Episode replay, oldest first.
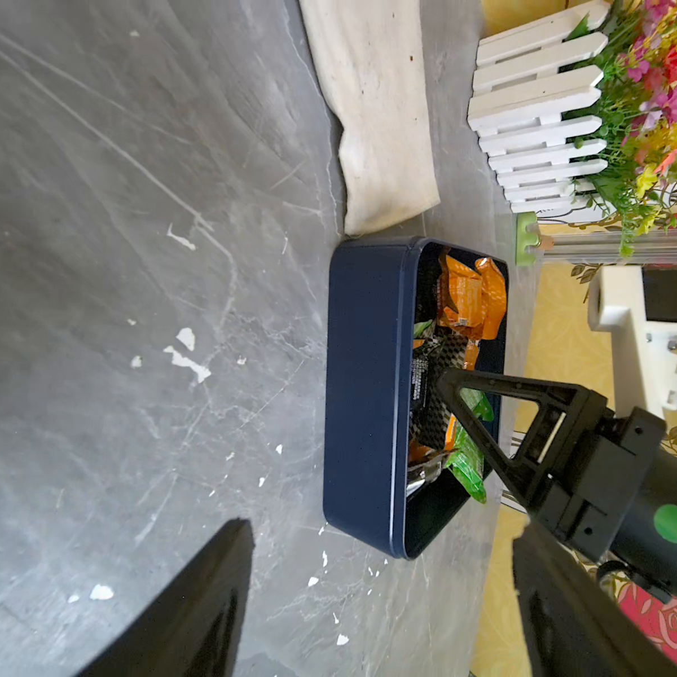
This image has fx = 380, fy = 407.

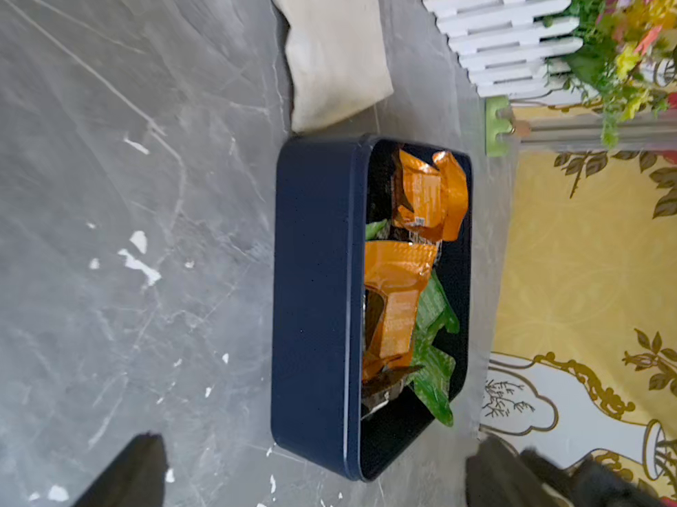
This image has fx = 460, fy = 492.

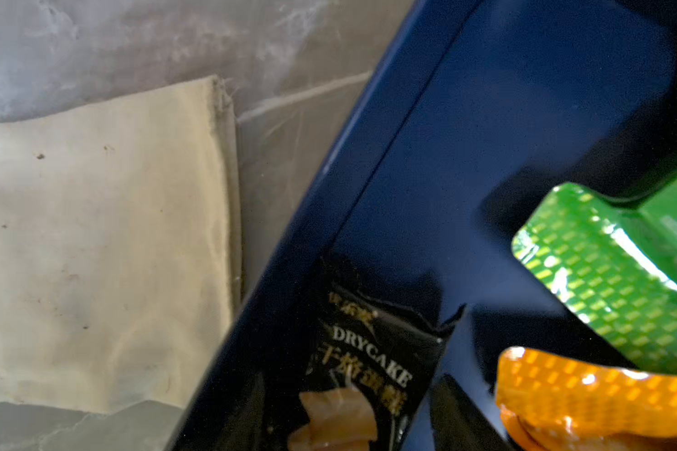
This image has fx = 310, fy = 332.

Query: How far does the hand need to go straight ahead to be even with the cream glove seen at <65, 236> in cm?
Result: 6.2 centimeters or so.
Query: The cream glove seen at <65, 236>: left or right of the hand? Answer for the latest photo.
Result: left
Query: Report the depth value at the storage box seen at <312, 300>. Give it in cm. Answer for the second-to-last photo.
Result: I'd estimate 25.8 centimeters.
